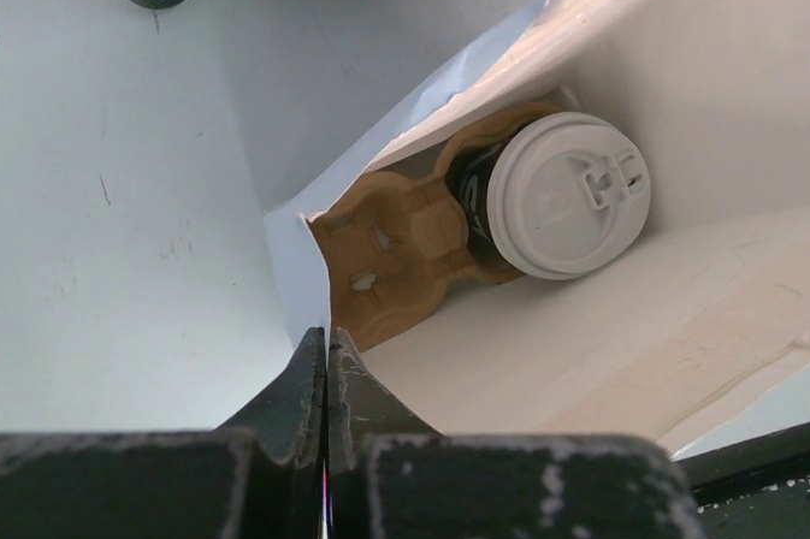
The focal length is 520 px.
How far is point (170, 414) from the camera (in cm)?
38.2
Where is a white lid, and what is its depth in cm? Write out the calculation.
Pixel: (569, 178)
Opposite edges: (491, 232), (642, 157)
Apparent size = √((642 − 491)² + (232 − 157)²) = 169 px
True size ≈ 8.7 cm
Depth = focal length × true size / apparent size = 520 × 8.7 / 169 = 26.8 cm
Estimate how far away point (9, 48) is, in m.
0.406
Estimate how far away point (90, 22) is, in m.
0.406
